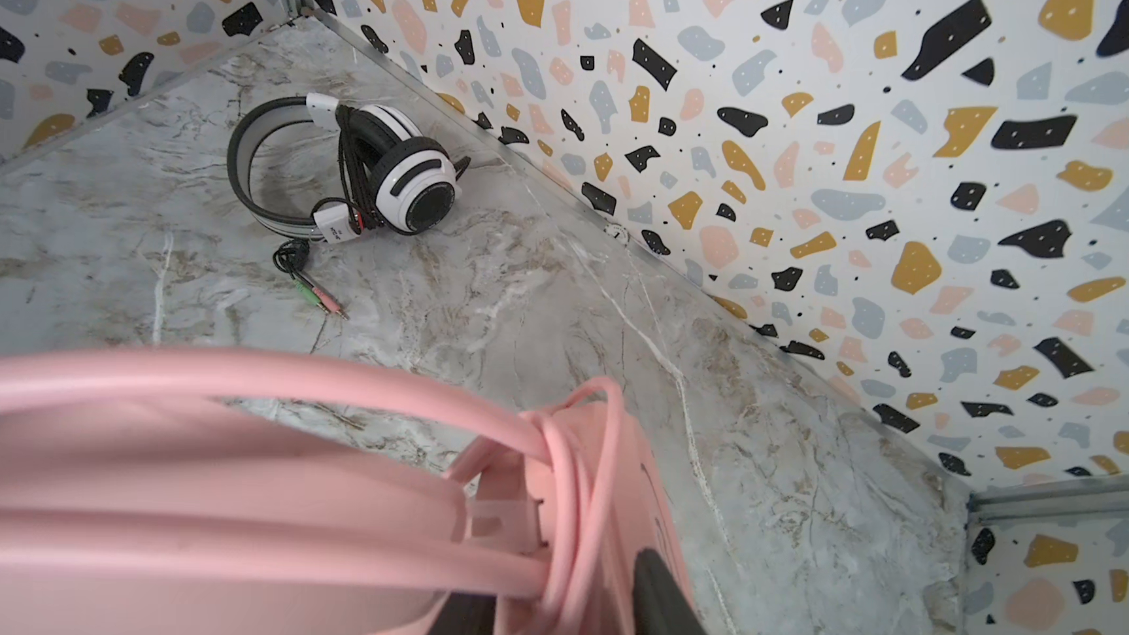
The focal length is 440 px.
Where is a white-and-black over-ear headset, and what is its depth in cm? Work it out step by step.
Location: (400, 175)
Opposite edges: (332, 241), (357, 109)
Size in the image = √((357 - 332)² + (241 - 109)²) = 134 px
True size ≈ 13.7 cm
Distance from the camera = focal length × true size / size in the image = 440 × 13.7 / 134 = 45.0 cm
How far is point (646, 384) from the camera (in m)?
0.53
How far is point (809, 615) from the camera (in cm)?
47.0
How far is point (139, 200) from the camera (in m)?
0.47
